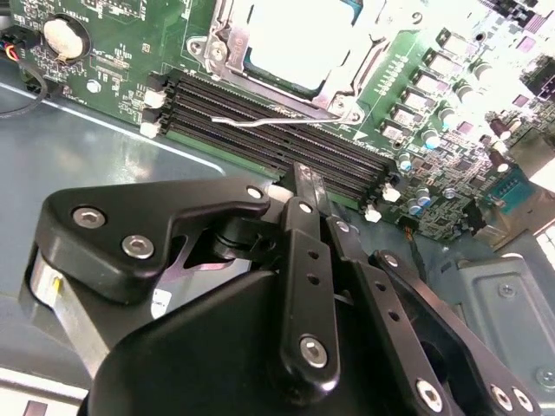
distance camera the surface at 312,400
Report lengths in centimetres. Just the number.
6.1
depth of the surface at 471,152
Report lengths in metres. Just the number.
0.203
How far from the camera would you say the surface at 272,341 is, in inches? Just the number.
2.7
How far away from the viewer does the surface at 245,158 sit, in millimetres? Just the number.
222
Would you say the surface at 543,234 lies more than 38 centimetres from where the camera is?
No.
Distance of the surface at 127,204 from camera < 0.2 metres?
Yes.
